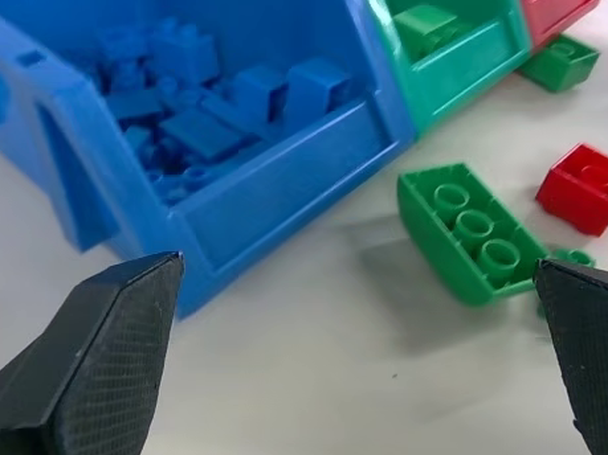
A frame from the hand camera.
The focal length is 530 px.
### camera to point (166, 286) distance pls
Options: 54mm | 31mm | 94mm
94mm

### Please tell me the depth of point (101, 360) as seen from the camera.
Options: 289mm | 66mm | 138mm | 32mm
66mm

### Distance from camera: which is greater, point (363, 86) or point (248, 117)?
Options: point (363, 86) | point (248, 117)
point (248, 117)

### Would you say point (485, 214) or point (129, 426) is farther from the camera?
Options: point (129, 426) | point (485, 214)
point (485, 214)

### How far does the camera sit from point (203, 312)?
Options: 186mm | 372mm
186mm

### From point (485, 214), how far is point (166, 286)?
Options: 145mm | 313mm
145mm

